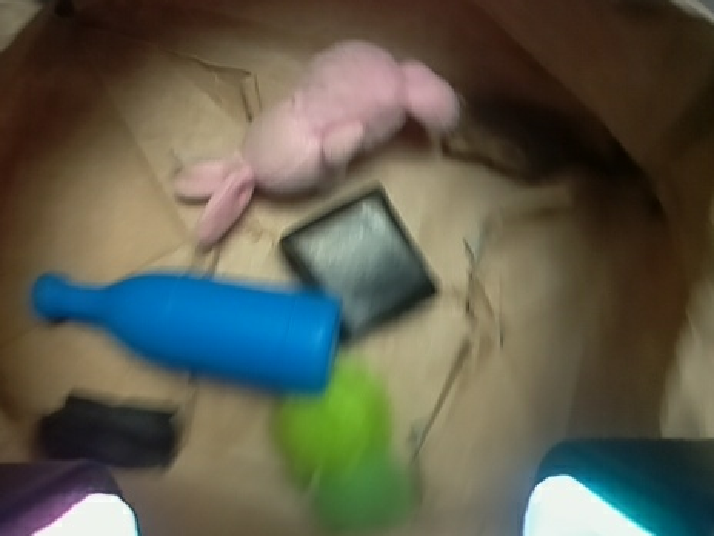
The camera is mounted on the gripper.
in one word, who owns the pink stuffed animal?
unknown
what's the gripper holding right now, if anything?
nothing
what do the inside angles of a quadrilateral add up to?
360 degrees
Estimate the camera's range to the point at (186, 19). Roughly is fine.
23 cm
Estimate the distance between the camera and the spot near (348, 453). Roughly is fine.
18 cm
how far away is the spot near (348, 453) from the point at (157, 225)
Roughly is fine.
12 cm
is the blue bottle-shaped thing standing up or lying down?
lying on its side
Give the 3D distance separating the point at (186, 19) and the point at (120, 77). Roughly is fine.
4 cm
